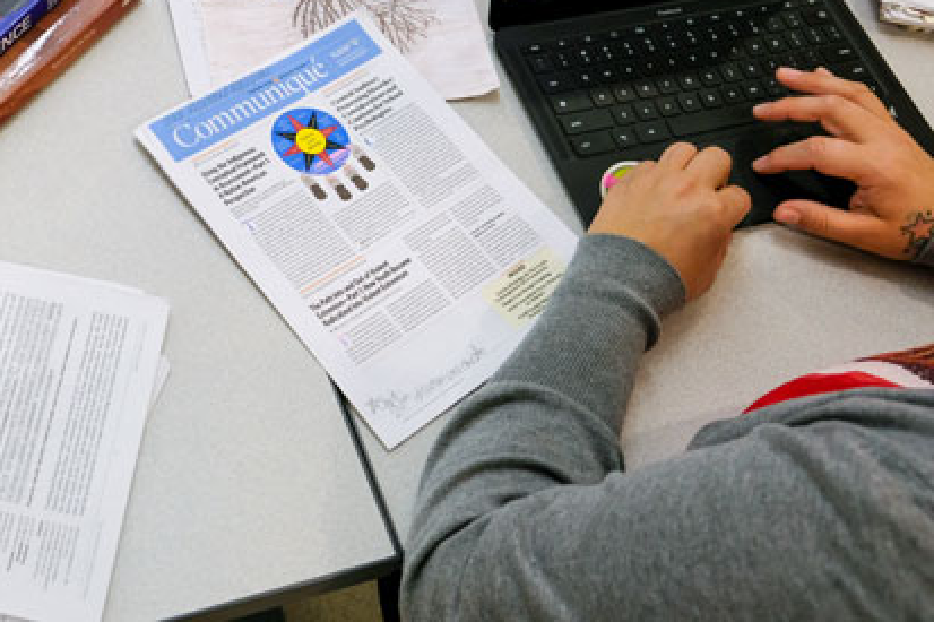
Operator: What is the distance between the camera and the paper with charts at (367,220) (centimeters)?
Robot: 107.6
